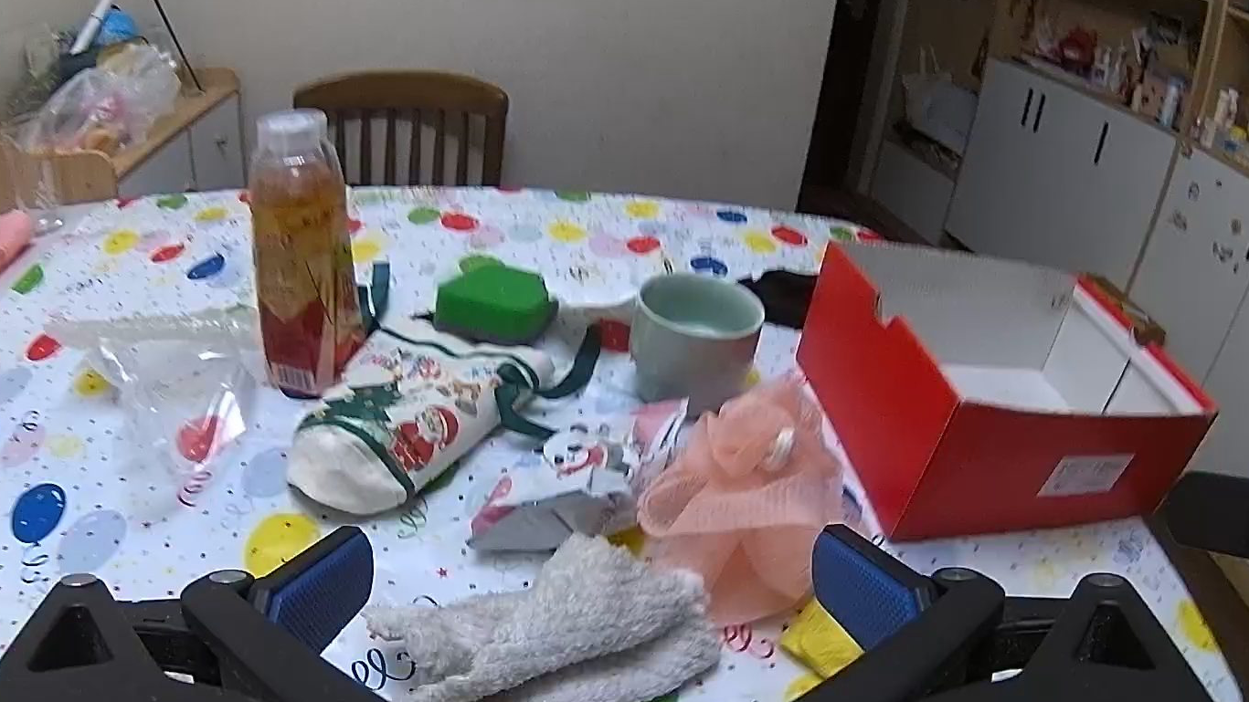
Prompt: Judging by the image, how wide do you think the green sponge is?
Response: 8.1 cm

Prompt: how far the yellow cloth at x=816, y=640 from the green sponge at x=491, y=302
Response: 29.4 cm

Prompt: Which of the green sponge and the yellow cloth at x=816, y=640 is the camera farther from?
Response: the green sponge

